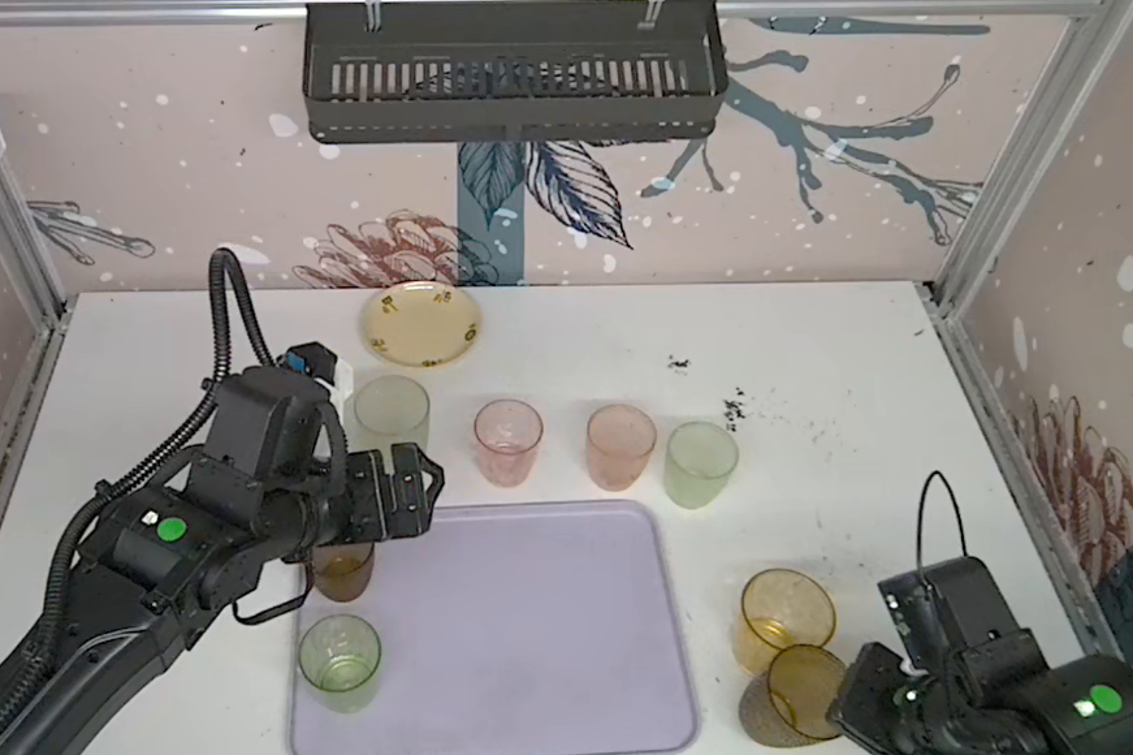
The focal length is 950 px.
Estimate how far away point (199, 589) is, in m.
0.515
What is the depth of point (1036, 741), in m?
0.509
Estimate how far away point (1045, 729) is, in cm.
50.3
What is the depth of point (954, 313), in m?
1.267
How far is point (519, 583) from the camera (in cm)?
96.1
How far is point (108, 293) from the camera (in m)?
1.250
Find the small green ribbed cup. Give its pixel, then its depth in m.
(338, 652), 0.907 m
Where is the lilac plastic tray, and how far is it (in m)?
(553, 631), 0.937 m
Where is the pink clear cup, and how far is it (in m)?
(509, 430), 1.047 m
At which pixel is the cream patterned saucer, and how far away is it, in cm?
(414, 324), 119.3 cm
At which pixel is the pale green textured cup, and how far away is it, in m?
(703, 453), 0.997 m
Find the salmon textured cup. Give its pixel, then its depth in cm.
(621, 436), 99.8 cm
